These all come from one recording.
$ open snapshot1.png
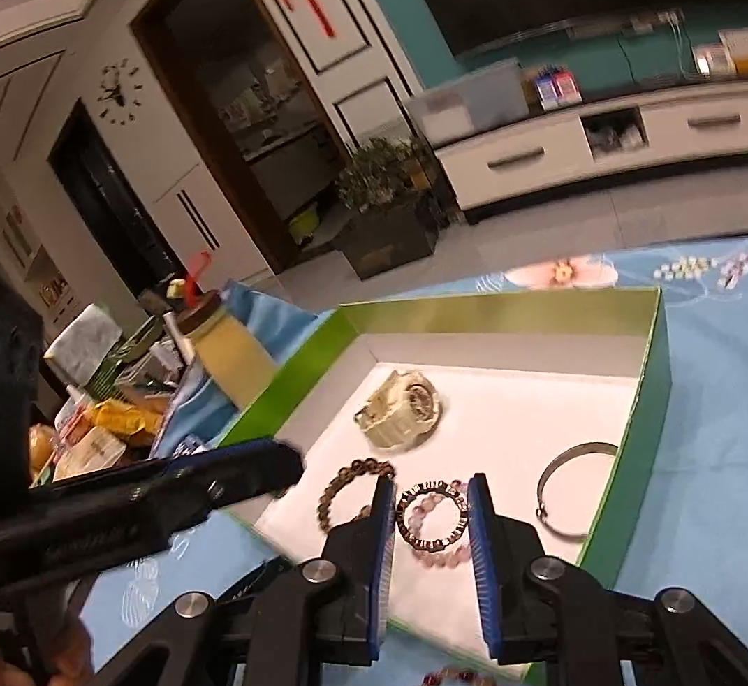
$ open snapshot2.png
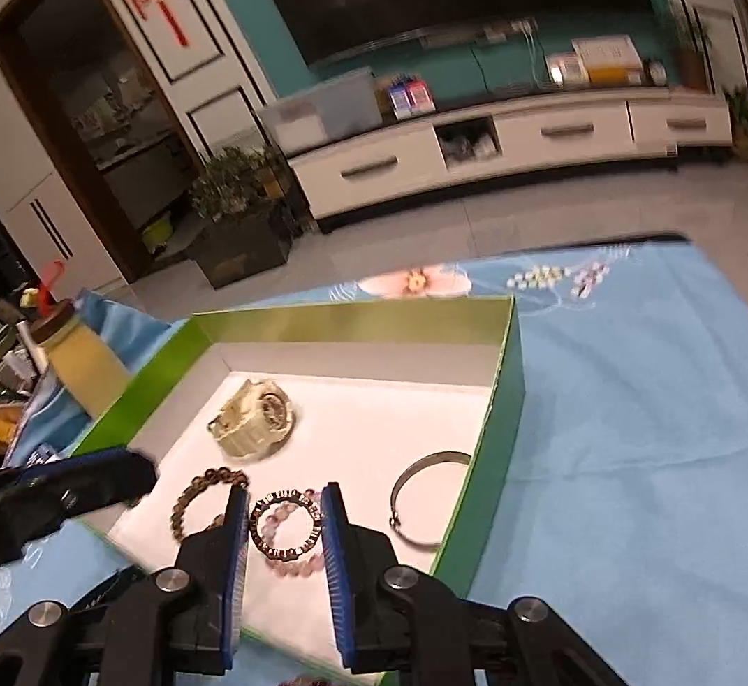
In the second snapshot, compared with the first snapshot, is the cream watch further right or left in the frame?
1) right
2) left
2
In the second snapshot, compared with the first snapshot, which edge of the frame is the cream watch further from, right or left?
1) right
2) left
1
